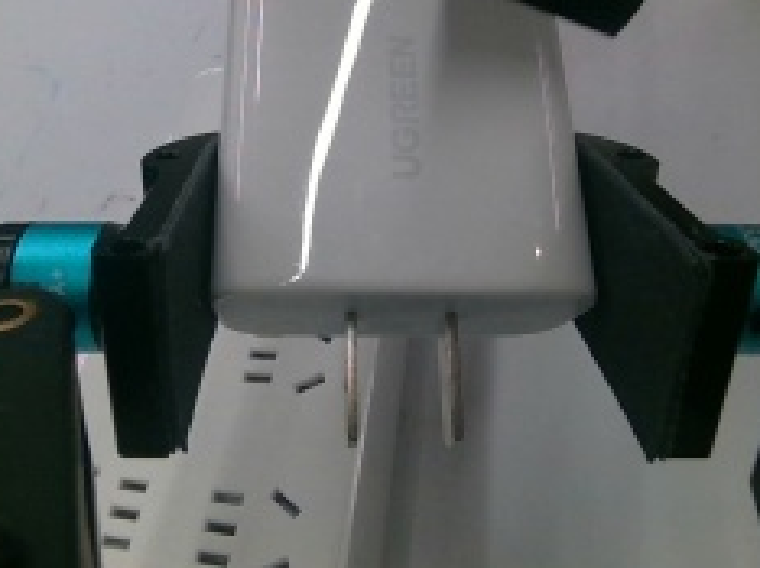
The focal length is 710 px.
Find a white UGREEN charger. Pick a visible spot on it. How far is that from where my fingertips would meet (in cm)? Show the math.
Where the fingertips would meet: at (388, 228), depth ≈ 11.4 cm
White UGREEN charger: at (401, 219), depth ≈ 7.8 cm
Forward = object depth − fingertip depth = 7.8 − 11.4 = -3.6 cm
Right of the fingertips ≈ -0.2 cm
Down from the fingertips ≈ -0.3 cm
Distance = √(forward² + right² + down²) = √((-3.6)² + (-0.2)² + (-0.3)²) = 3.6 cm
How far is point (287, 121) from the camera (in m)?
0.08
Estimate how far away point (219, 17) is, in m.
0.34
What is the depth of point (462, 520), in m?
0.17
